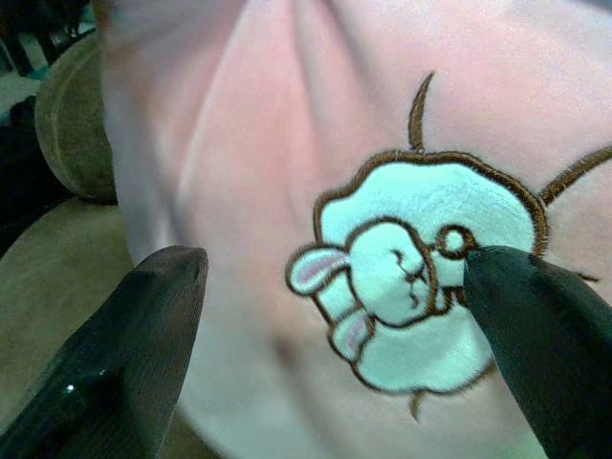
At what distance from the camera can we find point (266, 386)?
0.17m

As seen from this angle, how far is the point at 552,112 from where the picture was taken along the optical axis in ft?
0.32

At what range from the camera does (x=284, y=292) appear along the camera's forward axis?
0.15 m

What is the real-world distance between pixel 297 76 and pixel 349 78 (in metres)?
0.02

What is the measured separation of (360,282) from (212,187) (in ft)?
0.23

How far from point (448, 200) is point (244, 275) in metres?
0.08

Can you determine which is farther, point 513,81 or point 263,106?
point 263,106

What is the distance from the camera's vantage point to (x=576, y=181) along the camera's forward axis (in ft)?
0.31

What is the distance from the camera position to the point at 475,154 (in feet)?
0.34

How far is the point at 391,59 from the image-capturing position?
0.366ft

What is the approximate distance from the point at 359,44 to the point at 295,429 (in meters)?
0.16

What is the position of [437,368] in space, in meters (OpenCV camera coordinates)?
(0.043, 0.045, 0.122)

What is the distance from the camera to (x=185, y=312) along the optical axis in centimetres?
8.5

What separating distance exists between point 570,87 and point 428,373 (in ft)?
0.30

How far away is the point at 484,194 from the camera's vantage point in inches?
4.08

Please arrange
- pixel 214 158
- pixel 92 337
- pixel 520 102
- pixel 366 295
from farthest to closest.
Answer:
pixel 214 158
pixel 366 295
pixel 520 102
pixel 92 337

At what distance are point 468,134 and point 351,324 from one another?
0.246 feet

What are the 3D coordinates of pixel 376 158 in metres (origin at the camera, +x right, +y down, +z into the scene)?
(0.023, -0.021, 0.121)

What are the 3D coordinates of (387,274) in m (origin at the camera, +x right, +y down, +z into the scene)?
(0.027, 0.016, 0.125)

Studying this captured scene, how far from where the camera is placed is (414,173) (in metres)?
0.12

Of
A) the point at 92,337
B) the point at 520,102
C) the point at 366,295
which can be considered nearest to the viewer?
the point at 92,337

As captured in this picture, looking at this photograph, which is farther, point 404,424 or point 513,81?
point 404,424

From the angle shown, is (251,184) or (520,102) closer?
(520,102)
